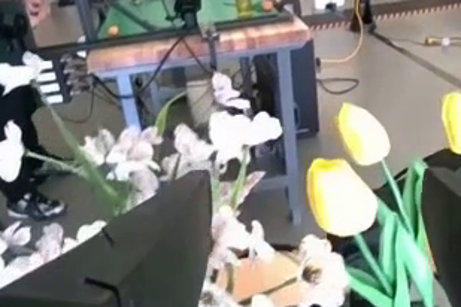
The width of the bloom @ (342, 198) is 3 centimetres.
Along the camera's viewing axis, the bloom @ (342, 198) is 26 centimetres out.
